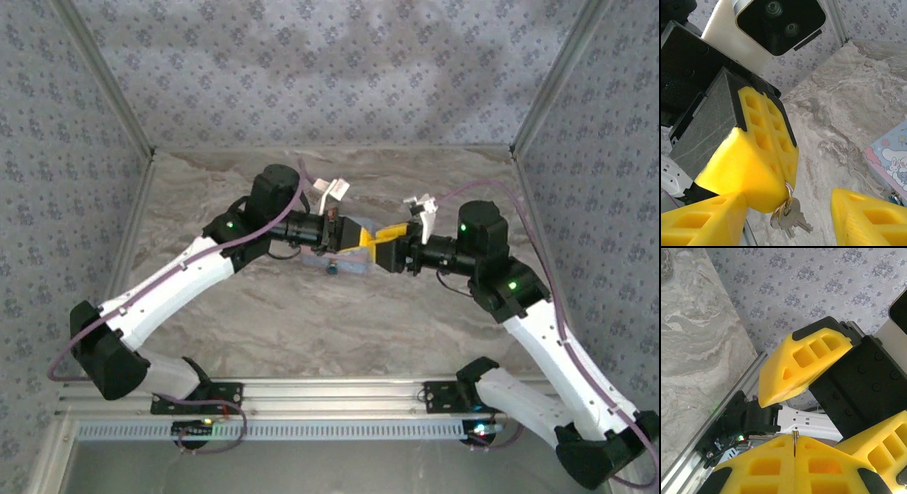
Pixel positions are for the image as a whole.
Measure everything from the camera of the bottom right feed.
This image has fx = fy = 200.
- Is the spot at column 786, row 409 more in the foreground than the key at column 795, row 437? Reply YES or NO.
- NO
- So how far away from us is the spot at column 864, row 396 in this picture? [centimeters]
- 14.6 centimeters
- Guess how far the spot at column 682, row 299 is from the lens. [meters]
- 0.456 meters
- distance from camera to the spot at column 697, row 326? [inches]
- 19.0 inches
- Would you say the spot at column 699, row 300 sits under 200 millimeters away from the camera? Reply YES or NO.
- NO
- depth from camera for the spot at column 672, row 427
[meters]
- 0.386 meters
